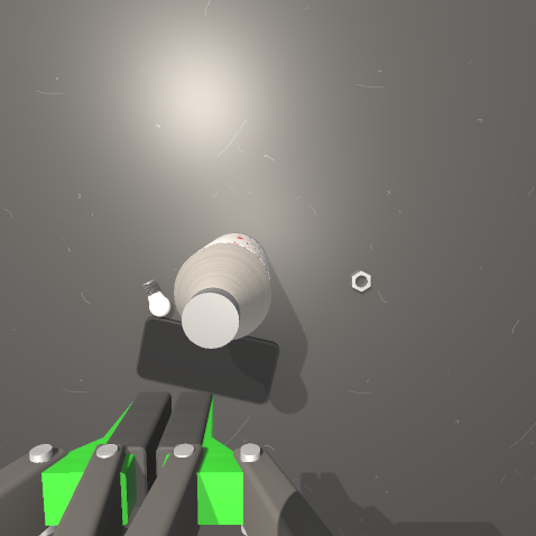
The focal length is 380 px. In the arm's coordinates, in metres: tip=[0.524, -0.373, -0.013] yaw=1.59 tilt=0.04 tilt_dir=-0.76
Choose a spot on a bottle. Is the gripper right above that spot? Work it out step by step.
Bottle: at (218, 306)
Going straight down, the gripper lands at: (209, 334)
Error right in the picture ≈ 0.004 m
Error up in the picture ≈ 0.015 m
Picture right, in the arm's axes = (cos(yaw), sin(yaw)) = (cos(1.59), sin(1.59)) = (-0.019, 1.000)
Picture up, in the arm's axes = (-sin(yaw), cos(yaw)) = (-1.000, -0.019)
Move = error right * picture right + error up * picture up = 0.004 * (-0.019, 1.000) + 0.015 * (-1.000, -0.019) = (-0.015, 0.004) m
New position = tip + move = (0.524, -0.373) + (-0.015, 0.004) = (0.509, -0.369) m
Distance to move = sqrt((-0.015)^2 + 0.004^2) = 0.016 m
Lined up (within 0.02 m)? 0.016 < 0.02, so yes
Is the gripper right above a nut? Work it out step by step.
Nut: at (364, 284)
Going straight down, the gripper lands at: (209, 334)
Error right in the picture ≈ 0.137 m
Error up in the picture ≈ -0.013 m, after correcting for the viewing angle (in raw pixels, the point is above the landing spot)
Picture right, in the arm's axes = (cos(yaw), sin(yaw)) = (cos(1.59), sin(1.59)) = (-0.019, 1.000)
Picture up, in the arm's axes = (-sin(yaw), cos(yaw)) = (-1.000, -0.019)
Move = error right * picture right + error up * picture up = 0.137 * (-0.019, 1.000) + (-0.013) * (-1.000, -0.019) = (0.010, 0.137) m
New position = tip + move = (0.524, -0.373) + (0.010, 0.137) = (0.534, -0.236) m
Distance to move = sqrt(0.010^2 + 0.137^2) = 0.137 m
Lined up (within 0.02 m)? 0.137 >= 0.02, so no
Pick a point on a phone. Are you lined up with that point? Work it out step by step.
Phone: at (206, 368)
Going straight down, the gripper lands at: (209, 334)
Error right in the picture ≈ -0.032 m
Error up in the picture ≈ -0.106 m
Picture right, in the arm's axes = (cos(yaw), sin(yaw)) = (cos(1.59), sin(1.59)) = (-0.019, 1.000)
Picture up, in the arm's axes = (-sin(yaw), cos(yaw)) = (-1.000, -0.019)
Move = error right * picture right + error up * picture up = -0.032 * (-0.019, 1.000) + (-0.106) * (-1.000, -0.019) = (0.107, -0.030) m
New position = tip + move = (0.524, -0.373) + (0.107, -0.030) = (0.631, -0.403) m
Distance to move = sqrt(0.107^2 + (-0.030)^2) = 0.111 m
Lined up (within 0.02 m)? 0.111 >= 0.02, so no
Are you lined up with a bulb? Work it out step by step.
Bulb: at (157, 299)
Going straight down, the gripper lands at: (209, 334)
Error right in the picture ≈ -0.081 m
Error up in the picture ≈ -0.027 m, after correcting for the viewing angle (in raw pixels, the point is above the landing spot)
Picture right, in the arm's axes = (cos(yaw), sin(yaw)) = (cos(1.59), sin(1.59)) = (-0.019, 1.000)
Picture up, in the arm's axes = (-sin(yaw), cos(yaw)) = (-1.000, -0.019)
Move = error right * picture right + error up * picture up = -0.081 * (-0.019, 1.000) + (-0.027) * (-1.000, -0.019) = (0.029, -0.080) m
New position = tip + move = (0.524, -0.373) + (0.029, -0.080) = (0.553, -0.453) m
Distance to move = sqrt(0.029^2 + (-0.080)^2) = 0.085 m
Lined up (within 0.02 m)? 0.085 >= 0.02, so no
